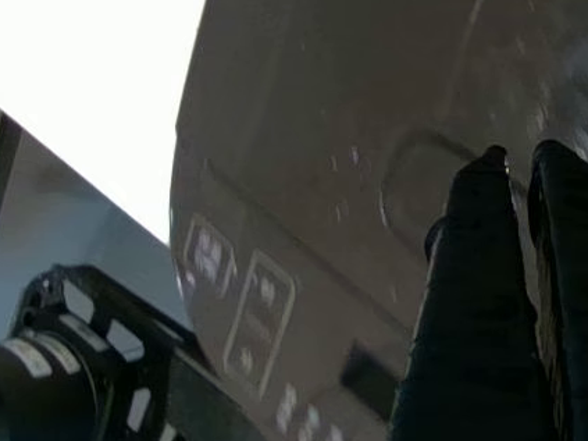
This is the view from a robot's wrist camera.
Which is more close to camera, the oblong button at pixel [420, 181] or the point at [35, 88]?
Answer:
oblong button at pixel [420, 181]
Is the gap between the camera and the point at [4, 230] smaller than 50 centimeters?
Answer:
Nope
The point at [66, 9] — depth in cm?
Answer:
58.1
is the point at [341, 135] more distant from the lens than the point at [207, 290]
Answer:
Nope
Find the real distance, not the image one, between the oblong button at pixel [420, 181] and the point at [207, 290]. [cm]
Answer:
9.9
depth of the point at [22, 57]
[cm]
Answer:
61.4
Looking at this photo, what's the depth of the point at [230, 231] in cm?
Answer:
29.0
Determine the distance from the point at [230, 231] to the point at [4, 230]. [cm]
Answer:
54.3
